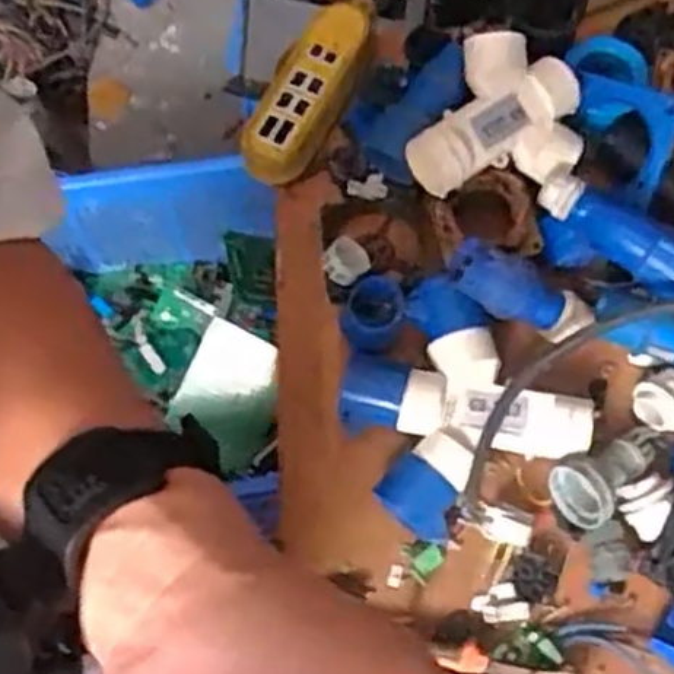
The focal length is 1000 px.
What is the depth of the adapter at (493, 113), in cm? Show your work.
Edges: (406, 145), (582, 145)
Real size ~ 14.0 cm
Size in pixels = 582 - 406 = 176 px
Distance = focal length * real size / size in pixels = 1000 * 14.0 / 176 = 79.5 cm
